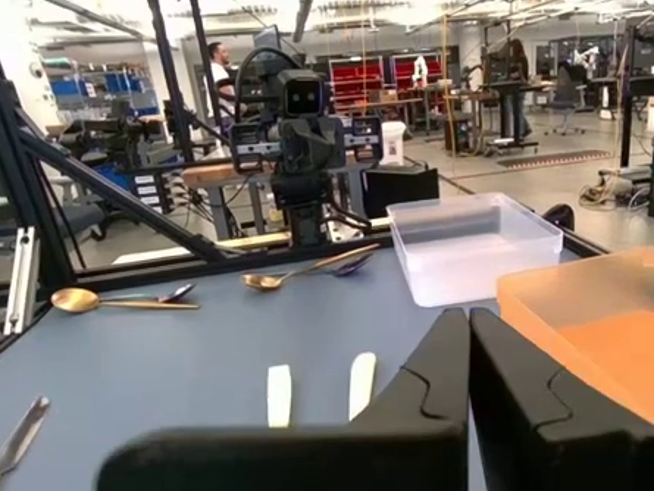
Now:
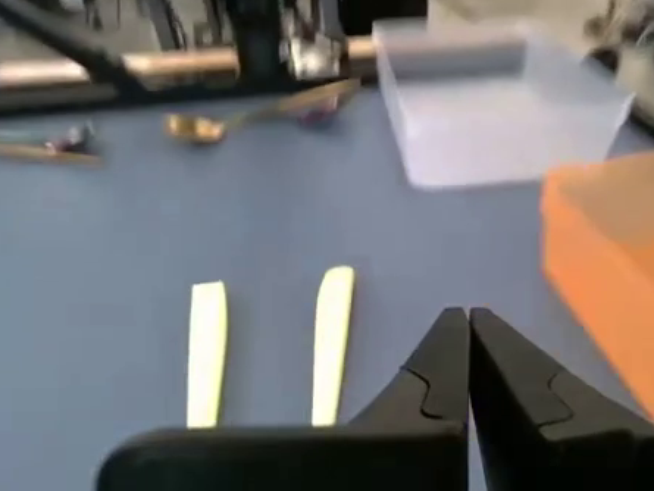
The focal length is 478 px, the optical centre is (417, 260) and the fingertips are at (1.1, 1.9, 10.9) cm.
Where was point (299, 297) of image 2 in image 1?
[338, 374]
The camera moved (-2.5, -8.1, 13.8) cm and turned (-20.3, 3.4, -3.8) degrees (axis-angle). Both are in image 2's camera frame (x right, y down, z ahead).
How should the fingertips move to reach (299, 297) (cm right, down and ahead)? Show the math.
Same point in image 1: (338, 374)
Lens distortion: small
Without the rotation = (338, 374) rotated by (20.3, -3.4, 3.8) degrees = (308, 196)
Parallax in y = 196 - 297 = -101 px
Pixels from centre = 196 - 260 = -64 px
Depth = (focal length · move down - pixels from centre · move ahead) / parallax = (478 · (-8.1) - (-64) · 13.8) / (-101) = (-3871.8 - (-883.2)) / (-101) = -2988.6 / (-101) = 29.6 cm
Right of the camera = (x - centre x) · depth / focal length = (299 - 417) · 29.6 / 478 = -7.3 cm
Down from the camera = (y - centre y) · depth / focal length = (297 - 260) · 29.6 / 478 = 2.3 cm
From the fingertips = (right, down, depth) - fingertips = (-7.3, 2.3, 29.6) - (1.1, 1.9, 10.9) = (-8.4, 0.4, 18.7) cm
Between the fingers? no
